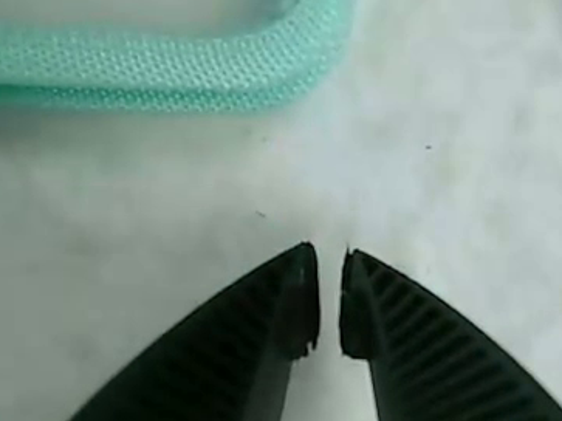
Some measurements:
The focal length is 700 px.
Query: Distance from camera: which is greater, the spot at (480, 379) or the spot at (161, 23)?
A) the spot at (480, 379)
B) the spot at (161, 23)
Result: B)
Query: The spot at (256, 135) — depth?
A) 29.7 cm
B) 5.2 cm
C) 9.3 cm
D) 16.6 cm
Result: D)
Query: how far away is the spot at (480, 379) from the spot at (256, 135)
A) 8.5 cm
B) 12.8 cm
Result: A)
